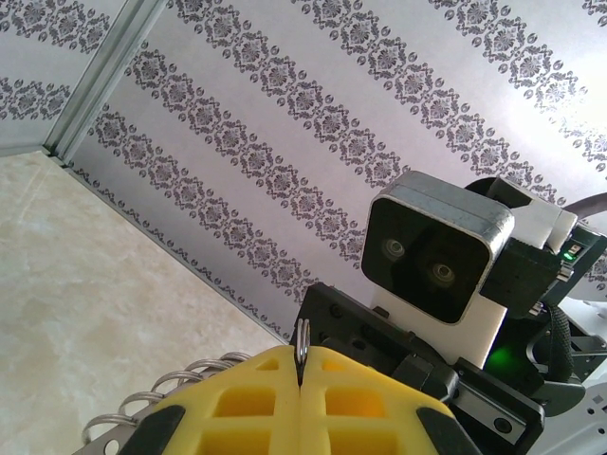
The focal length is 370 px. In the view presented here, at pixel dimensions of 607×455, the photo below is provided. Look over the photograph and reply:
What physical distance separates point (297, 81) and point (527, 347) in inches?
20.95

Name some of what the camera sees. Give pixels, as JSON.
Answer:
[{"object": "keyring", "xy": [302, 346]}]

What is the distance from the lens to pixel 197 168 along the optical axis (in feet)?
2.245

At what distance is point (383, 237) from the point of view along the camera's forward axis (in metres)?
0.139

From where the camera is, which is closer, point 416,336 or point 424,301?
point 424,301

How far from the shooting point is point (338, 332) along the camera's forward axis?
16.3cm

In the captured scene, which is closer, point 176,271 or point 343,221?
point 176,271

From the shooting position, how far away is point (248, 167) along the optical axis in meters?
0.675

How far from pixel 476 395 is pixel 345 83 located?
1.850 ft

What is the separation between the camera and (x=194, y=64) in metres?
0.631

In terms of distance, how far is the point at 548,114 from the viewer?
1.969 ft

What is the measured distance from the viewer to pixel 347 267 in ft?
2.340

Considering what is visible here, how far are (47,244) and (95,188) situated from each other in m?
0.271

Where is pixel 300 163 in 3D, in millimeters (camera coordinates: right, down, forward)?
(5, -119, 664)

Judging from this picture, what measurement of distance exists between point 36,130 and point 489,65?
0.753 meters

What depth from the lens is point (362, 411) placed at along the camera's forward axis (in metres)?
0.073

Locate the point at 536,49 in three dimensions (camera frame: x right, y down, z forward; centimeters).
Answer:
(37.3, -28.2, 57.5)

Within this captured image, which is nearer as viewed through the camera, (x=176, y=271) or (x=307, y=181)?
(x=176, y=271)
